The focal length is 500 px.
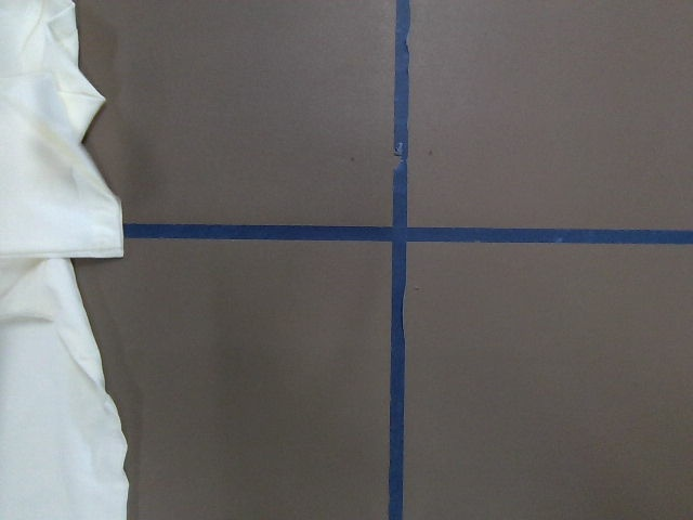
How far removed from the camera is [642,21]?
1.168 feet

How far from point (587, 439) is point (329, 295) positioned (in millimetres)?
204

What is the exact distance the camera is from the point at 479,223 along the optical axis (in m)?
0.35

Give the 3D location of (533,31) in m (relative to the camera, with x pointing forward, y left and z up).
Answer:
(0.353, -0.131, 0.160)

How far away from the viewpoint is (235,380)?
0.34 meters

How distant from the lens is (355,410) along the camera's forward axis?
1.119 feet

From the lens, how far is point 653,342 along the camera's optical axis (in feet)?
1.15

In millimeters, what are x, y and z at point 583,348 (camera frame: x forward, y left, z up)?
(347, -163, -62)

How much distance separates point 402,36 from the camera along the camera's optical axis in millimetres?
351

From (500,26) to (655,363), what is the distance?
260mm

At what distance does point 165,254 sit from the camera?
34.1cm

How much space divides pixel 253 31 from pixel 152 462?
0.30 metres

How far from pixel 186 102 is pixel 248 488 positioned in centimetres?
26.6

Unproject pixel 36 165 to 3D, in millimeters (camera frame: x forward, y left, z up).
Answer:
(337, 210, 63)

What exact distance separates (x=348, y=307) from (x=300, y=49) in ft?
0.60

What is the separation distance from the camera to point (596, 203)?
1.151 ft

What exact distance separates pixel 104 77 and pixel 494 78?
0.27 metres

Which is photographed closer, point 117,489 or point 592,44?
point 117,489

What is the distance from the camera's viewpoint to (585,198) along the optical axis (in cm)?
35.1

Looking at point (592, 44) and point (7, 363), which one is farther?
point (592, 44)
